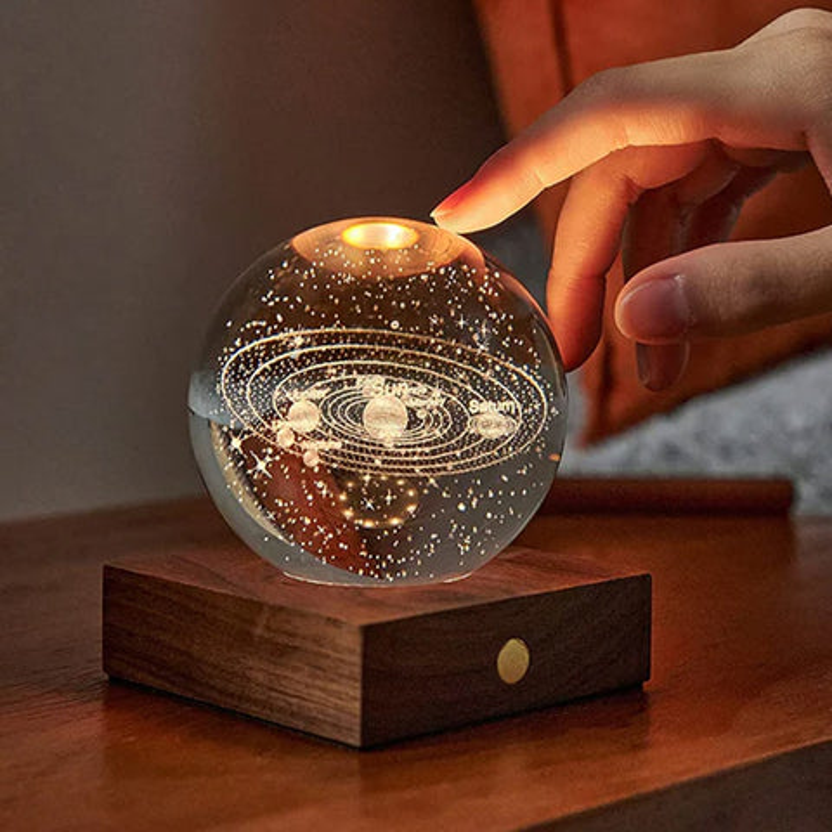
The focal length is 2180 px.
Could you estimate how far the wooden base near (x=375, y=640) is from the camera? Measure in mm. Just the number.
360
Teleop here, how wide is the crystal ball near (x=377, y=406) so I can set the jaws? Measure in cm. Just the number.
6.5
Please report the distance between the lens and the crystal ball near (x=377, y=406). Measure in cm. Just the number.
37.2
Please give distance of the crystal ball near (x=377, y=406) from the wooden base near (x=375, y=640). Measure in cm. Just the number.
4.1
